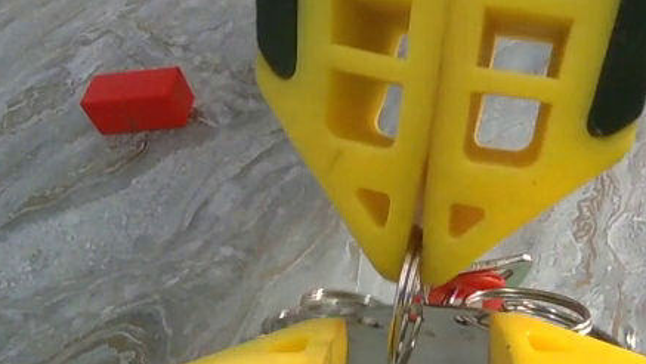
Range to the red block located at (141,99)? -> 367 mm
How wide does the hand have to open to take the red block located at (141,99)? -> 39 mm
